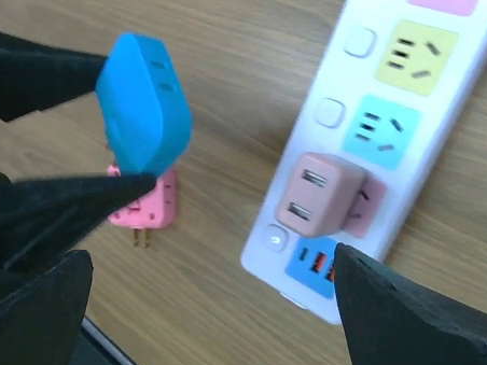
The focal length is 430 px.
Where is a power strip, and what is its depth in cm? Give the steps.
Location: (423, 15)
Edges: (316, 78), (447, 136)
Span in the image = sqrt((447 - 316)^2 + (136 - 78)^2) = 143 px
True span: about 7.9 cm
Distance = focal length * true span / span in the image = 430 * 7.9 / 143 = 23.8 cm
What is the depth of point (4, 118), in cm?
23.5
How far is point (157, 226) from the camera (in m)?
0.345
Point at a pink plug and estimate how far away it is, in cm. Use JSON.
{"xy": [153, 211], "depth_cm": 34.3}
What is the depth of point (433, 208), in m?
0.247
